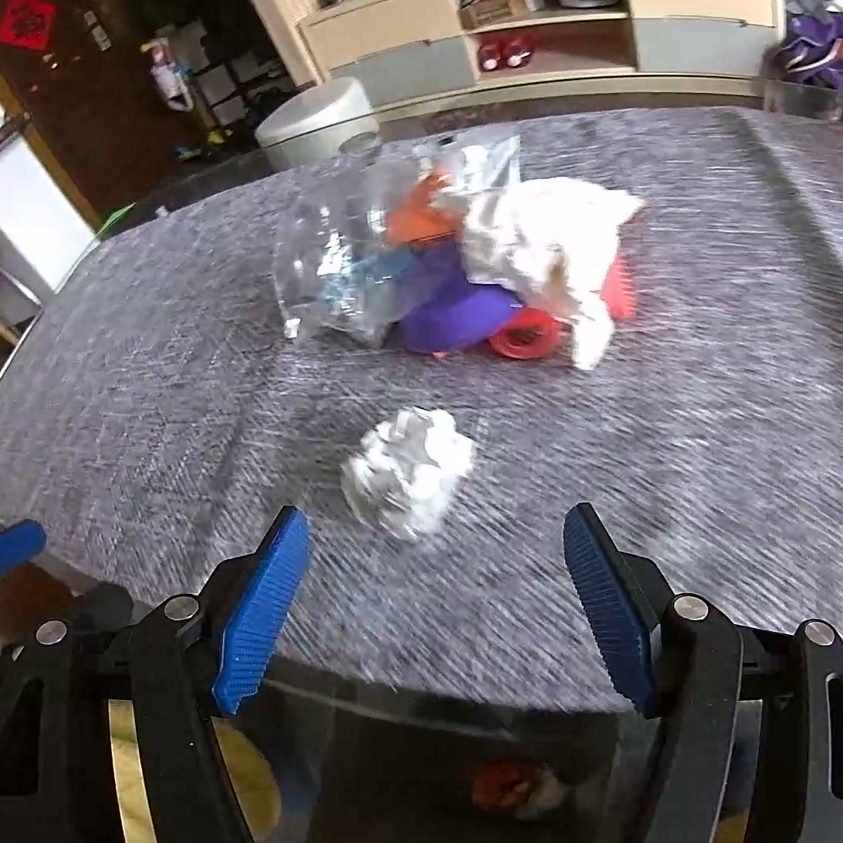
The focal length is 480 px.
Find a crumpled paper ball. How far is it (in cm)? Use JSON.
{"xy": [408, 478], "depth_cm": 15.9}
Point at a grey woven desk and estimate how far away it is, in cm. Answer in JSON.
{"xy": [783, 320], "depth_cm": 17.4}
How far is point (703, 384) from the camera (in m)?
0.172
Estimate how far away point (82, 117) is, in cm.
140.7
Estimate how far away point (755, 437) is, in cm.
15.2
